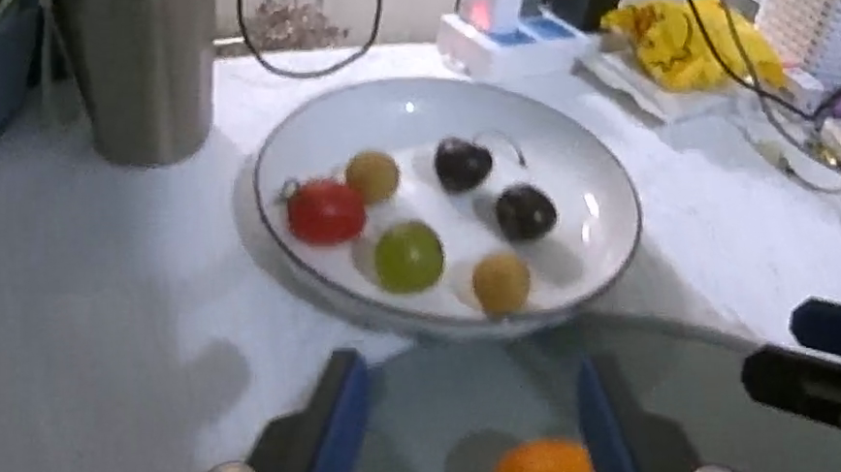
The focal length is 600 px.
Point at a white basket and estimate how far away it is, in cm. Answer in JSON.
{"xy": [824, 31], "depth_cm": 41.8}
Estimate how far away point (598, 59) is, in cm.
42.8
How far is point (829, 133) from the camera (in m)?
0.400
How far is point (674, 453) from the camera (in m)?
0.085
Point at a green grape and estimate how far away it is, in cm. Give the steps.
Position in the image: (410, 258)
Edge pixels: (402, 223), (416, 292)
Size in the image = √((416 − 402)² + (292 − 223)²) = 70 px
Physical size ≈ 2.8 cm
Distance from the camera = focal length × physical size ÷ size in the image = 600 × 2.8 ÷ 70 = 24.0 cm
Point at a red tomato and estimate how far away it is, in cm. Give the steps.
Position in the image: (324, 210)
Edge pixels: (287, 212), (365, 212)
Size in the image = 365 − 287 = 78 px
Physical size ≈ 3.2 cm
Distance from the camera = focal length × physical size ÷ size in the image = 600 × 3.2 ÷ 78 = 24.6 cm
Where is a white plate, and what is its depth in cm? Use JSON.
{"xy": [400, 118], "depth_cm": 32.2}
